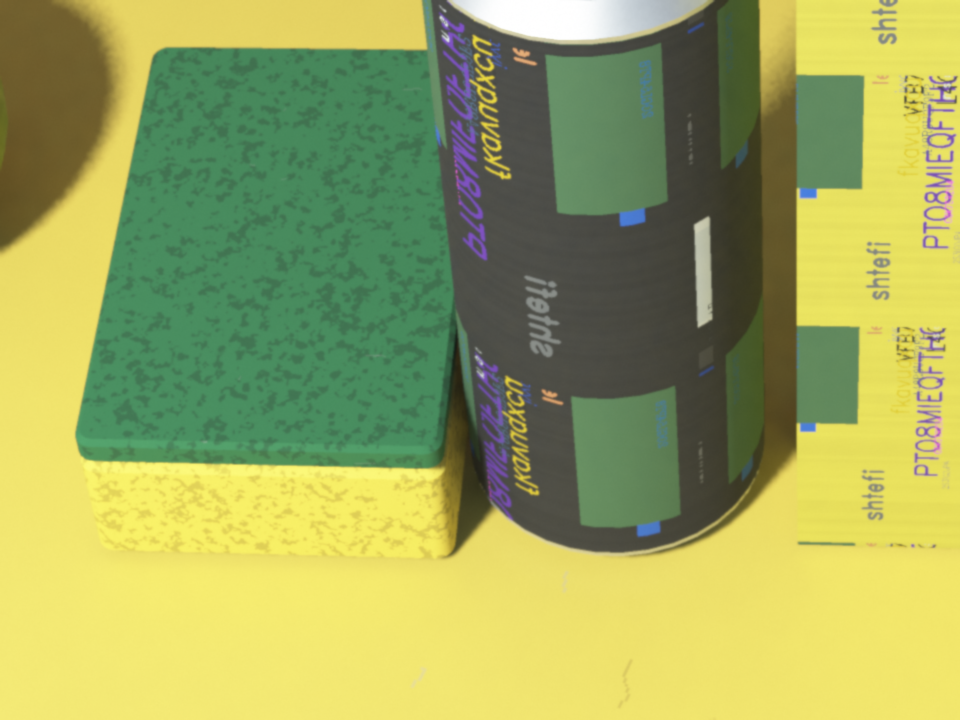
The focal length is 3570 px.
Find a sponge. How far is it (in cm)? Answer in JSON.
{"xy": [279, 314], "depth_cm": 63.3}
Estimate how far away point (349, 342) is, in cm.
62.7
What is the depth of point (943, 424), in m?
0.60
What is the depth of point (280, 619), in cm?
62.9
